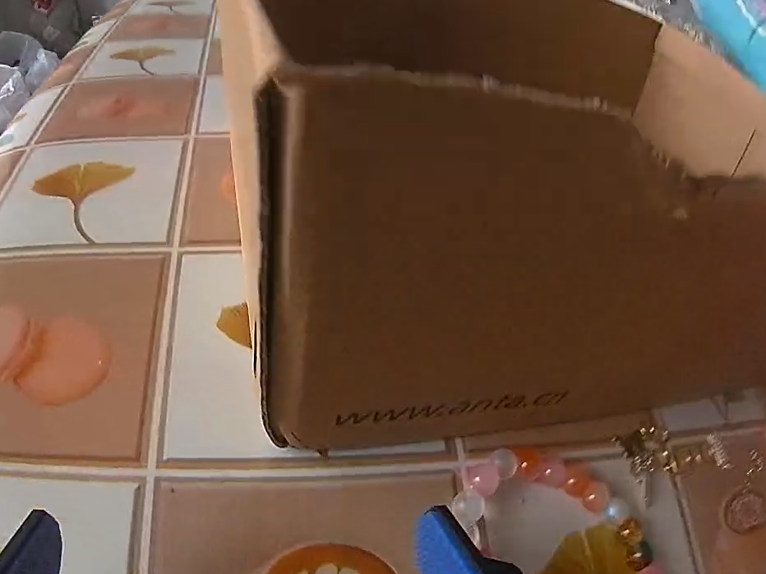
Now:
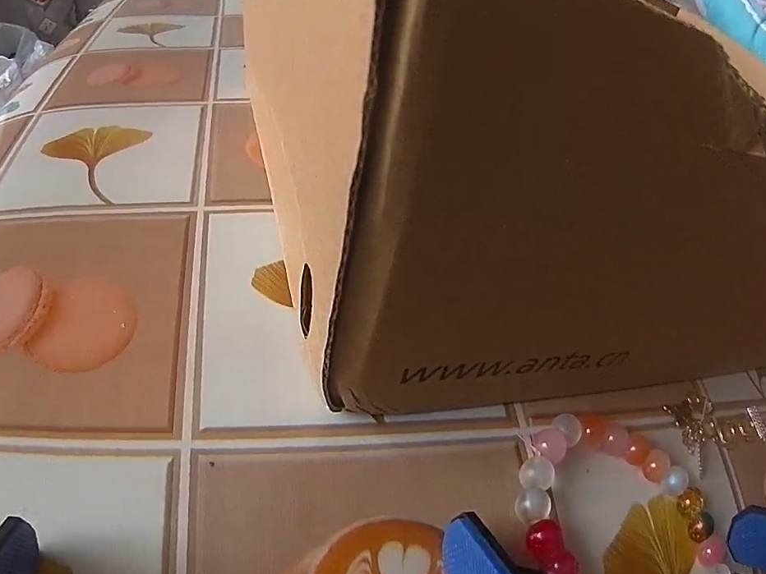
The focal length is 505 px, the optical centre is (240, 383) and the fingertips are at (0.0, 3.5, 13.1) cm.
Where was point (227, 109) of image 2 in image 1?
[207, 144]
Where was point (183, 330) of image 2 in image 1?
[153, 367]
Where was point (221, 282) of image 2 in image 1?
[189, 323]
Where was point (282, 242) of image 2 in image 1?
[246, 285]
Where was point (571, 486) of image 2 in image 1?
[504, 515]
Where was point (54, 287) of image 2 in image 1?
[41, 325]
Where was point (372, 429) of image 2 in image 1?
[316, 462]
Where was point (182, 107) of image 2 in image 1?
[165, 142]
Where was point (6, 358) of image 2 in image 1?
out of view
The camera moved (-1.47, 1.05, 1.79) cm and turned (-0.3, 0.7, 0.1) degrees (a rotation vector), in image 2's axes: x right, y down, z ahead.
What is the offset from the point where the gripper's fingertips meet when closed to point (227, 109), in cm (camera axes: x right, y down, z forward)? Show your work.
Same point in image 1: (207, 144)
Lens distortion: too large to triangulate
Depth by eye ≈ 23.9 cm
Right of the camera ≈ -0.7 cm
Down from the camera ≈ -14.5 cm
From the fingertips = (right, down, depth) − fingertips = (-0.7, -14.5, 23.9) − (0.0, 3.5, 13.1) = (-0.7, -18.0, 10.8) cm
If I closed now, would that point be between the fingertips? no
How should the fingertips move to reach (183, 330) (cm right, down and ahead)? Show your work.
Same point in image 1: (153, 367)
Lens distortion: small
Without the rotation = (153, 367) rotated by (0.3, -0.7, -0.1) degrees = (147, 364)
Disparity in x = 147 − 183 = -36 px
Pixels from centre = 147 − 240 = -93 px
Depth = (focal length × move right − pixels from centre × move ahead) ÷ disparity = (505 × (-1.47) − (-93) × 1.79) ÷ (-36) = (-742.35 − (-166.47)) ÷ (-36) = -575.88 ÷ (-36) = 16.0 cm
Right of the camera = (x − centre x) × depth ÷ focal length = (183 − 240) × 16.0 ÷ 505 = -1.8 cm
Down from the camera = (y − centre y) × depth ÷ focal length = (330 − 383) × 16.0 ÷ 505 = -1.7 cm
From the fingertips = (right, down, depth) − fingertips = (-1.8, -1.7, 16.0) − (0.0, 3.5, 13.1) = (-1.8, -5.2, 2.9) cm
If I closed now, would that point be between the fingertips? no
